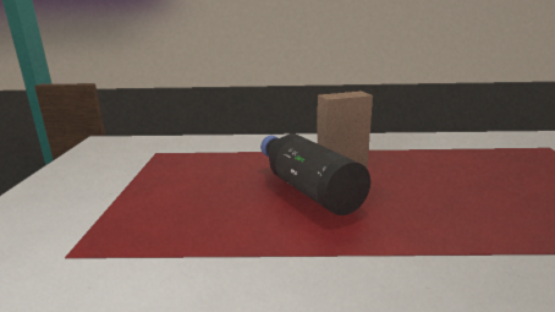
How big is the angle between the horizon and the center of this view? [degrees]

19

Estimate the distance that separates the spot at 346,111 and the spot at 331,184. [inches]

6

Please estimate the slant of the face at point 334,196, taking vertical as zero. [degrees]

0

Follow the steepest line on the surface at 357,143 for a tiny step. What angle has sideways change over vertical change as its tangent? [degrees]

0

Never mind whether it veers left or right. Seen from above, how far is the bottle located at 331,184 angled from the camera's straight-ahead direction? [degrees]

28

